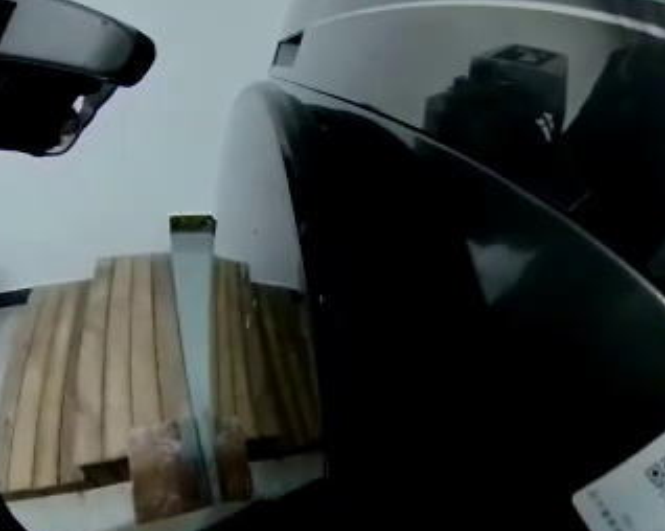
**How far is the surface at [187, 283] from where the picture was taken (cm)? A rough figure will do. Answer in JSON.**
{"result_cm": 125}

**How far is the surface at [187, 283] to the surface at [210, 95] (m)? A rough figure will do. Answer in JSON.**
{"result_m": 0.76}

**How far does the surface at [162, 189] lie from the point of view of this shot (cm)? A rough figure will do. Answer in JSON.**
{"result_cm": 128}

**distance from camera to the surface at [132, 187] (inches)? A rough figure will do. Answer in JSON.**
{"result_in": 48}

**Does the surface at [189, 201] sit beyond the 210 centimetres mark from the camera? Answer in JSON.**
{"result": false}

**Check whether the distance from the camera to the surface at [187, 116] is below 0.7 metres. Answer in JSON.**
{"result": false}

